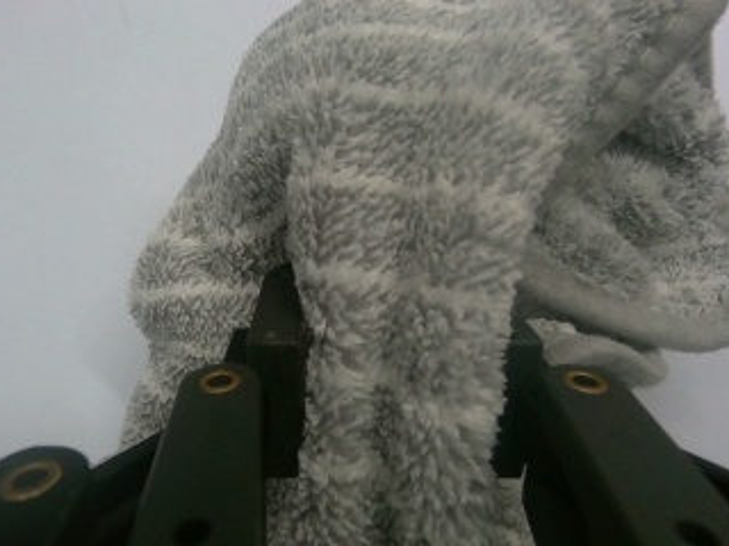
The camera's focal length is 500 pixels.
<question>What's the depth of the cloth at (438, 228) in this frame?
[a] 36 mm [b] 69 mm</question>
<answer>[b] 69 mm</answer>
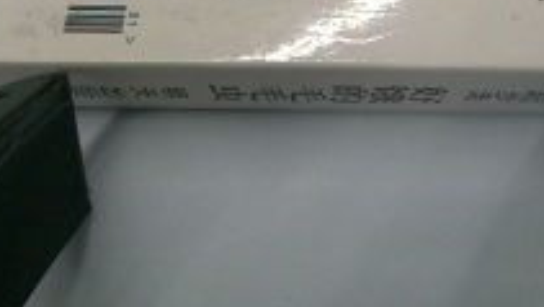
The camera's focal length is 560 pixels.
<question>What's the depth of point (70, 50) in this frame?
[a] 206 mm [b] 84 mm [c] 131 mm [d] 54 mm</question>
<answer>[b] 84 mm</answer>
